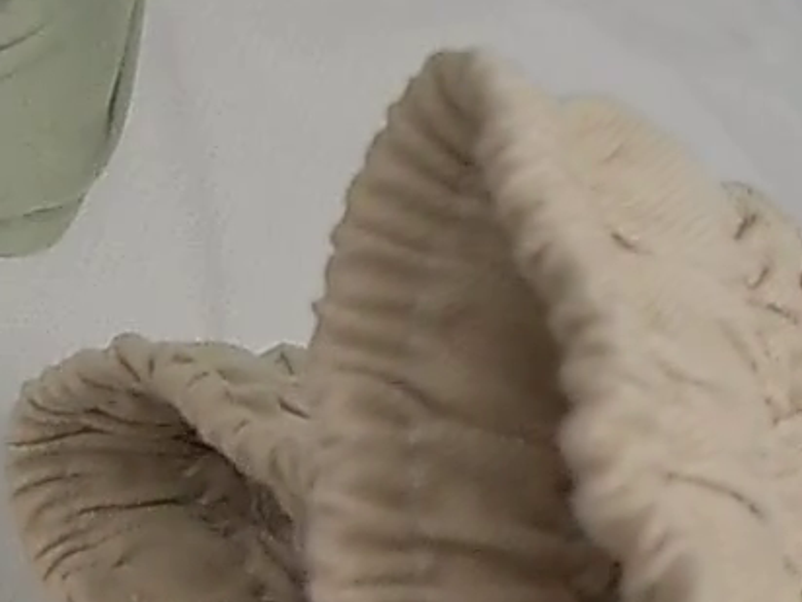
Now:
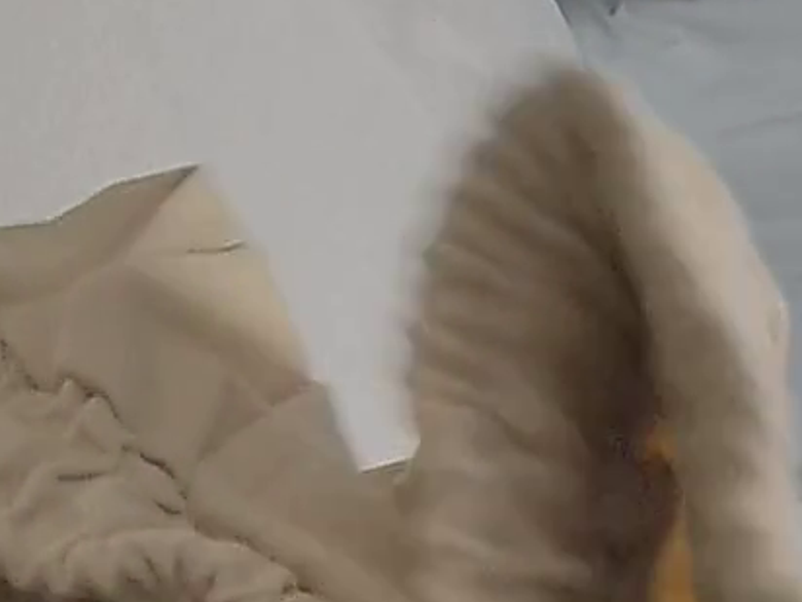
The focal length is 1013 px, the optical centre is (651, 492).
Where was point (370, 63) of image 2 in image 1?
out of view
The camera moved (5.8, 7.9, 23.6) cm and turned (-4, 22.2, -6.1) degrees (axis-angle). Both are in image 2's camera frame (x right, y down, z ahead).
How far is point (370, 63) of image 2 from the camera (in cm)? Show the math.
In image 1: out of view, so can't triangulate
Estimated depth ~ 45.9 cm
